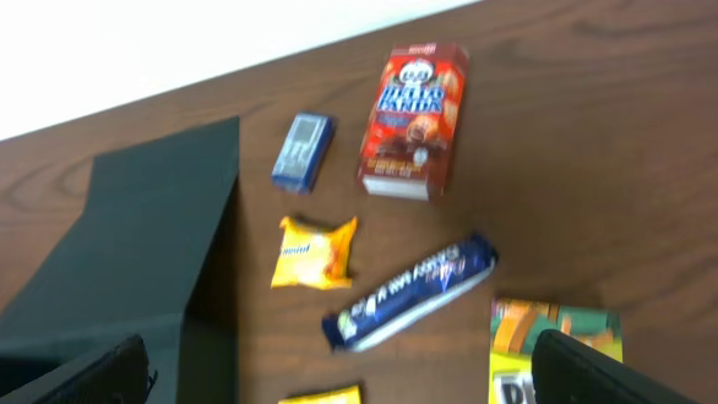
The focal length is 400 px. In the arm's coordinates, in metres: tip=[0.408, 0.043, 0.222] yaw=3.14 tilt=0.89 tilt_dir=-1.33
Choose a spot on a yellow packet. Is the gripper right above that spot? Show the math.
Yellow packet: at (314, 250)
Going straight down, the gripper lands at: (421, 389)
Gap right in the image ≈ -0.075 m
Gap up in the image ≈ 0.106 m
Image right, in the arm's axes = (cos(yaw), sin(yaw)) = (cos(3.14), sin(3.14)) = (-1.000, 0.002)
Image up, in the arm's axes = (-sin(yaw), cos(yaw)) = (-0.002, -1.000)
Move = gap right * image right + gap up * image up = -0.075 * (-1.000, 0.002) + 0.106 * (-0.002, -1.000) = (0.075, -0.106) m
New position = tip + move = (0.408, 0.043) + (0.075, -0.106) = (0.483, -0.063) m
Distance to move = sqrt(0.075^2 + (-0.106)^2) = 0.130 m
Lined up (within 0.02 m)? 0.130 >= 0.02, so no
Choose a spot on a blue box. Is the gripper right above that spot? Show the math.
Blue box: at (310, 132)
Going straight down, the gripper lands at: (421, 389)
Gap right in the image ≈ -0.083 m
Gap up in the image ≈ 0.229 m
Image right, in the arm's axes = (cos(yaw), sin(yaw)) = (cos(3.14), sin(3.14)) = (-1.000, 0.002)
Image up, in the arm's axes = (-sin(yaw), cos(yaw)) = (-0.002, -1.000)
Move = gap right * image right + gap up * image up = -0.083 * (-1.000, 0.002) + 0.229 * (-0.002, -1.000) = (0.083, -0.229) m
New position = tip + move = (0.408, 0.043) + (0.083, -0.229) = (0.491, -0.186) m
Distance to move = sqrt(0.083^2 + (-0.229)^2) = 0.244 m
Lined up (within 0.02 m)? 0.244 >= 0.02, so no
